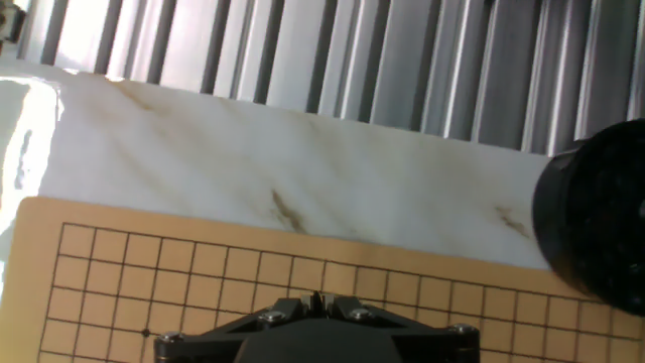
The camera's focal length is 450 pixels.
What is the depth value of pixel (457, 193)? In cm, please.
33.7 centimetres
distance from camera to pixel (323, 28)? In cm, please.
34.5 centimetres
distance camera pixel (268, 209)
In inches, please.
13.0 inches
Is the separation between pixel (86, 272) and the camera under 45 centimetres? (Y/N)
Y
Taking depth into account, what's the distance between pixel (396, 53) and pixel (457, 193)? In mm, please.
114 millimetres
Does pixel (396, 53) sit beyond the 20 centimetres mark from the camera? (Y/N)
Y
